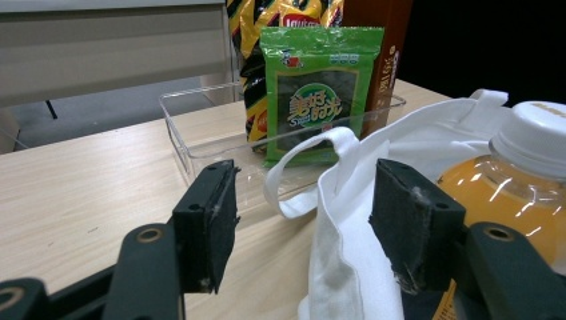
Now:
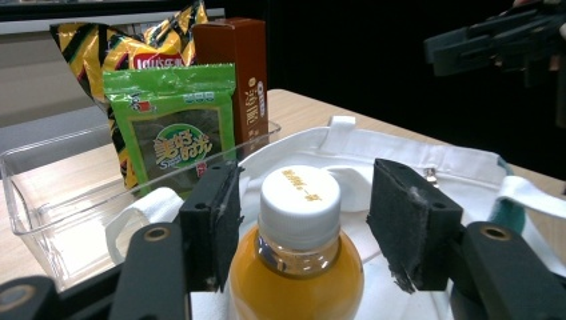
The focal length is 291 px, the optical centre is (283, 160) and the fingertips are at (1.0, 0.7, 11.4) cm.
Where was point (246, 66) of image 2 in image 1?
[391, 32]
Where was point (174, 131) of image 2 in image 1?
[311, 90]
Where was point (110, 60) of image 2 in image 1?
[263, 18]
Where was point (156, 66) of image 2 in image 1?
[302, 27]
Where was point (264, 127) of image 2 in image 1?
[388, 100]
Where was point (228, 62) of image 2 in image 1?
[378, 26]
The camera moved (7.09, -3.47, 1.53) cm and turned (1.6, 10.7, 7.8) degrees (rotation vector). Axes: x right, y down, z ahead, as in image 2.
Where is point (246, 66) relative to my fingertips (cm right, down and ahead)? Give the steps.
Match in image 1: (391, 32)
Lens distortion: small
Corrected for the turn = (391, 32) rotated by (-1.6, -10.7, -7.8) degrees = (315, 38)
Disparity in x = 315 − 246 = 69 px
Pixels from centre = 315 − 283 = 32 px
Depth = (focal length × move right − pixels from centre × move ahead) / disparity = (291 × 7.09 − 32 × 1.53) / 69 = (2063.19 − 48.96) / 69 = 2014.23 / 69 = 29.2 cm
Right of the camera = (x − centre x) × depth / focal length = (246 − 283) × 29.2 / 291 = -3.7 cm
Down from the camera = (y − centre y) × depth / focal length = (66 − 160) × 29.2 / 291 = -9.4 cm
From the fingertips = (right, down, depth) − fingertips = (-3.7, -9.4, 29.2) − (1.0, 0.7, 11.4) = (-4.7, -10.1, 17.8) cm
Would the fingertips close on that exact spot? no
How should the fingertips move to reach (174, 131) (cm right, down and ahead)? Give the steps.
Match in image 1: (311, 90)
Lens distortion: small
Corrected for the turn = (311, 90) rotated by (-1.6, -10.7, -7.8) degrees = (247, 99)
Disparity in x = 247 − 174 = 73 px
Pixels from centre = 247 − 283 = -36 px
Depth = (focal length × move right − pixels from centre × move ahead) / disparity = (291 × 7.09 − (-36) × 1.53) / 73 = (2063.19 − (-55.08)) / 73 = 2118.27 / 73 = 29.0 cm
Right of the camera = (x − centre x) × depth / focal length = (174 − 283) × 29.0 / 291 = -10.9 cm
Down from the camera = (y − centre y) × depth / focal length = (131 − 160) × 29.0 / 291 = -2.9 cm
From the fingertips = (right, down, depth) − fingertips = (-10.9, -2.9, 29.0) − (1.0, 0.7, 11.4) = (-11.9, -3.6, 17.6) cm
Would the fingertips close on that exact spot? no
